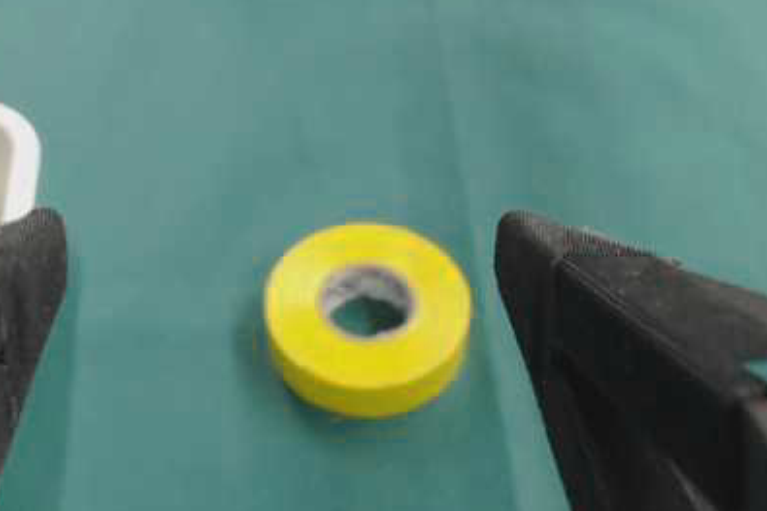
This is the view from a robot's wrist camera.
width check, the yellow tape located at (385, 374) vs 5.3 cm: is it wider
yes

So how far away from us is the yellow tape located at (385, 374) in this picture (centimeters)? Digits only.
43.2

